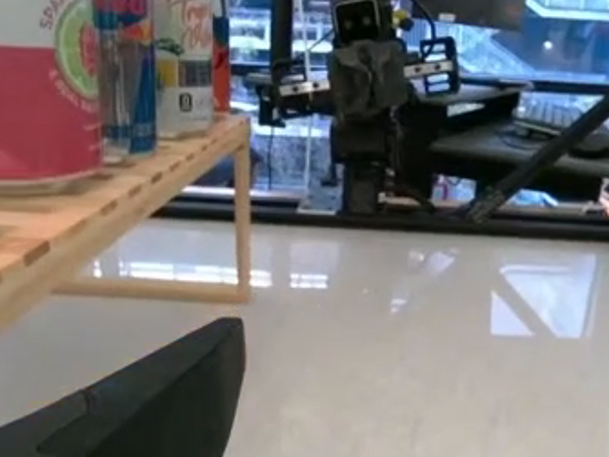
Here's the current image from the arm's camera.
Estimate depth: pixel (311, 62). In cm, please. 59.9 cm
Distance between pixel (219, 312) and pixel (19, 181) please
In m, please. 0.303 m
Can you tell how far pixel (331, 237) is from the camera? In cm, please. 72.4 cm
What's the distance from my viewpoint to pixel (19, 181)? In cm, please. 24.8 cm
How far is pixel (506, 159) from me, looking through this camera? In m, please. 0.977 m
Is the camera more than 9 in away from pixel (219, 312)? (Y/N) Y
